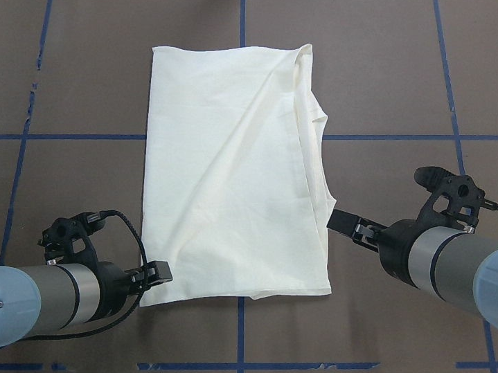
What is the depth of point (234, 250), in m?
0.80
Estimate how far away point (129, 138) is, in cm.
89.3
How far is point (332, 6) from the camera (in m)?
1.01
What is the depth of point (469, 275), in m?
0.43
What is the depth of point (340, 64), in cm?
96.1
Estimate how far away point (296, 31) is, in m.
0.98
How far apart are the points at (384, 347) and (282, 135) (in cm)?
40.3
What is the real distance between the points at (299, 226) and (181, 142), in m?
0.26
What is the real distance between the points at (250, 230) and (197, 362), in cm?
23.1
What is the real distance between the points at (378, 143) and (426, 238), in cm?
41.5
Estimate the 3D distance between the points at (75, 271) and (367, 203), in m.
0.51
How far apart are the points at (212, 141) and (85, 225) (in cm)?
32.8
